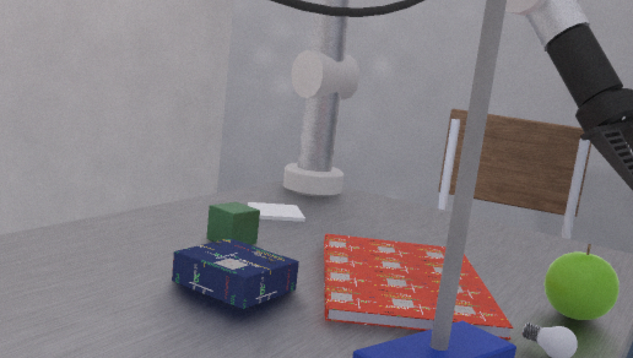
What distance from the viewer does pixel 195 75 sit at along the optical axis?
1.186 meters

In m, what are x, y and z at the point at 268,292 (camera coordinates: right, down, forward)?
(-0.042, 0.099, 0.611)

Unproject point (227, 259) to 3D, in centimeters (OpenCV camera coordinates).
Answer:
(-7.8, 7.1, 62.2)

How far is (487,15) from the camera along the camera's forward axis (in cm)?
46.9

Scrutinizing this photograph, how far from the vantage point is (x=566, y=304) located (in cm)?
63.3

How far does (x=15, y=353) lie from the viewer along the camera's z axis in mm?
471

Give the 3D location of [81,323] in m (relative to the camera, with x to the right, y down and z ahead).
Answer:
(-0.174, 0.107, 0.528)

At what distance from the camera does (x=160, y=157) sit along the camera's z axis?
1.151 m

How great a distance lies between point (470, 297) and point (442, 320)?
149 millimetres

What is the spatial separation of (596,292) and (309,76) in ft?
1.772

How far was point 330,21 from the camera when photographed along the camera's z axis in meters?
1.014

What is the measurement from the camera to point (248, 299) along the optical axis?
0.590m

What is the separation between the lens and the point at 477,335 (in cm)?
54.9

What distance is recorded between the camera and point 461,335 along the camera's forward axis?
54.5 centimetres

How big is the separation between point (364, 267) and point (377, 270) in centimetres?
1.3
